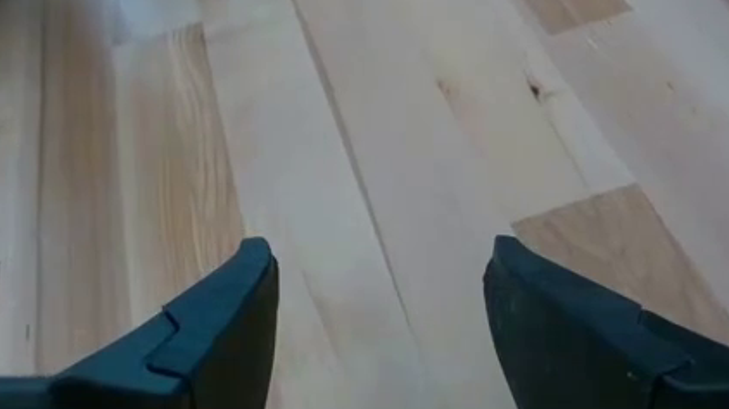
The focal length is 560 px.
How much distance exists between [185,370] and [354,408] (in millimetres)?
116

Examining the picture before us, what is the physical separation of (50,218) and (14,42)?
4.54 inches

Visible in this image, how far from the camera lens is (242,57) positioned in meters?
0.24

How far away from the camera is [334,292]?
185mm

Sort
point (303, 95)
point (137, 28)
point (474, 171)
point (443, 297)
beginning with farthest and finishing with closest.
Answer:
1. point (137, 28)
2. point (303, 95)
3. point (474, 171)
4. point (443, 297)

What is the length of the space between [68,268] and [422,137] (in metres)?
0.14

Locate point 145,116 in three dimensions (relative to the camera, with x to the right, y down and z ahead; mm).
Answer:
(-93, -38, 231)

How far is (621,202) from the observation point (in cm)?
19.3

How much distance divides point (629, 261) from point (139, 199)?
0.568ft

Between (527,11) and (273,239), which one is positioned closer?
(273,239)

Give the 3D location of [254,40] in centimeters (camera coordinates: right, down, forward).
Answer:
(-5.0, -7.5, 24.7)

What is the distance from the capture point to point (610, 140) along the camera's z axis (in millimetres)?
205

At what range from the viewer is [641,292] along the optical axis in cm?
17.7

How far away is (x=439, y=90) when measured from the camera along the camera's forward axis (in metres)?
0.22

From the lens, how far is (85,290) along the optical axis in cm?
19.2

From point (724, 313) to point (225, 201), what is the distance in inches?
6.47

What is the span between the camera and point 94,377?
0.186 feet

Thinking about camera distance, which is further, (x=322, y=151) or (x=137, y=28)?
(x=137, y=28)

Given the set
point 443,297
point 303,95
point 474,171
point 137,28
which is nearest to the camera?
point 443,297

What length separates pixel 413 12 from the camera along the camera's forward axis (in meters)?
0.25

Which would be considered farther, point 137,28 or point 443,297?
point 137,28

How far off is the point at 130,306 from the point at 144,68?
114 millimetres

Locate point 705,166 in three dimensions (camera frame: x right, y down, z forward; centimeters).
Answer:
(11.6, -1.3, 19.7)
